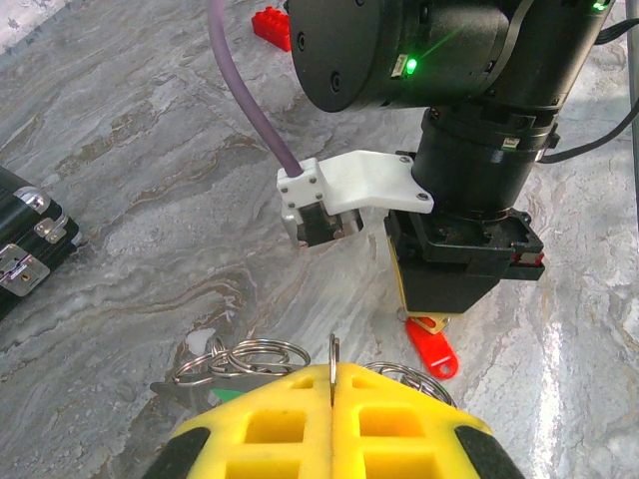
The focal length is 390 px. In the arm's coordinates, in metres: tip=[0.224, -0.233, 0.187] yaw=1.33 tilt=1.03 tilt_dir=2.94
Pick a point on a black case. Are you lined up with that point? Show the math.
Black case: at (38, 235)
Spot straight below the gripper: (351, 454)
Offset right in the picture ≈ -0.220 m
Offset up in the picture ≈ 0.136 m
Picture right, in the arm's axes = (cos(yaw), sin(yaw)) = (cos(1.33), sin(1.33)) = (0.238, 0.971)
Picture up, in the arm's axes = (-sin(yaw), cos(yaw)) = (-0.971, 0.238)
Move = offset right × picture right + offset up × picture up = -0.220 × (0.238, 0.971) + 0.136 × (-0.971, 0.238) = (-0.184, -0.181) m
Goal = tip + move = (0.224, -0.233) + (-0.184, -0.181) = (0.040, -0.414) m
Length of the move = √((-0.184)² + (-0.181)²) = 0.258 m
Lined up (within 0.02 m)? 0.258 ≥ 0.02, so no
